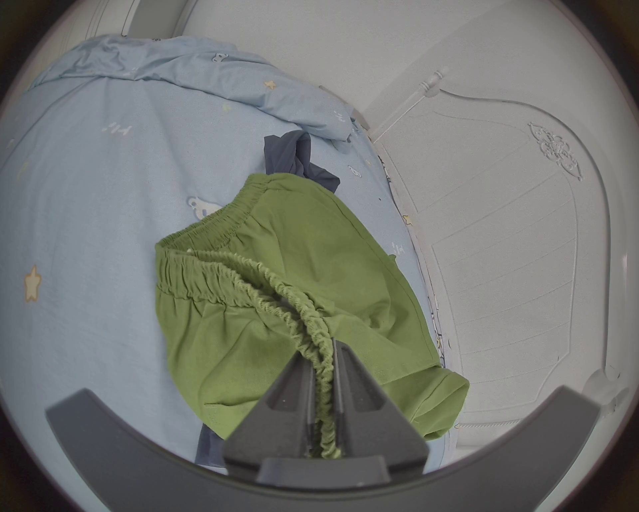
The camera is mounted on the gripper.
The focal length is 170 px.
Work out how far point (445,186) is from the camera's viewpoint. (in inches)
18.3
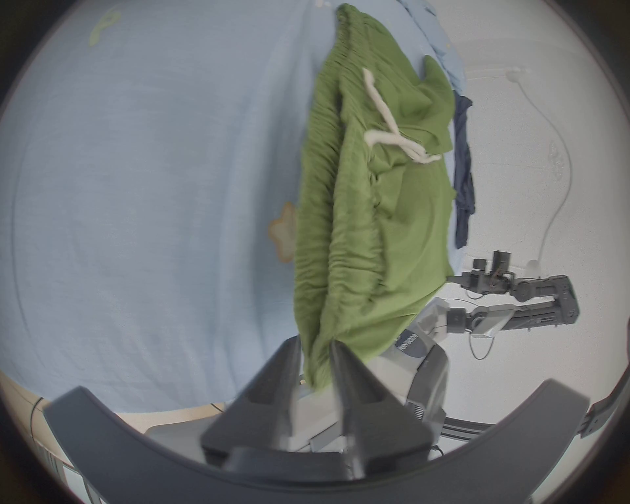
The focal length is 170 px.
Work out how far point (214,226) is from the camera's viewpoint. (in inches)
3.2
